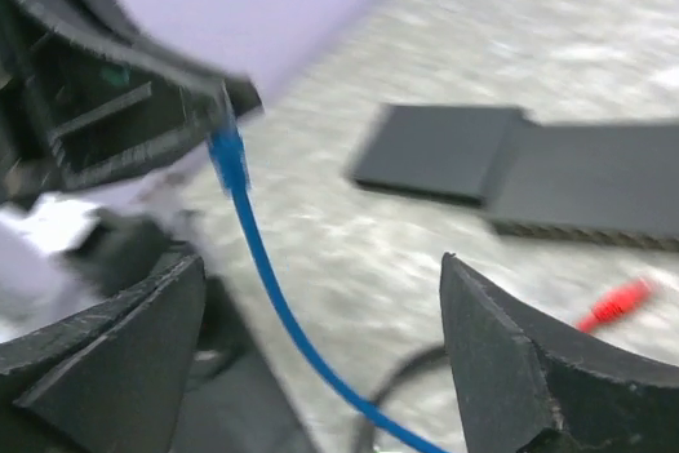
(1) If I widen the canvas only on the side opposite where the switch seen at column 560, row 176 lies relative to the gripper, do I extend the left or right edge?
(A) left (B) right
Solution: A
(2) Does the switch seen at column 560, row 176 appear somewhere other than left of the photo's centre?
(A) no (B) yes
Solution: B
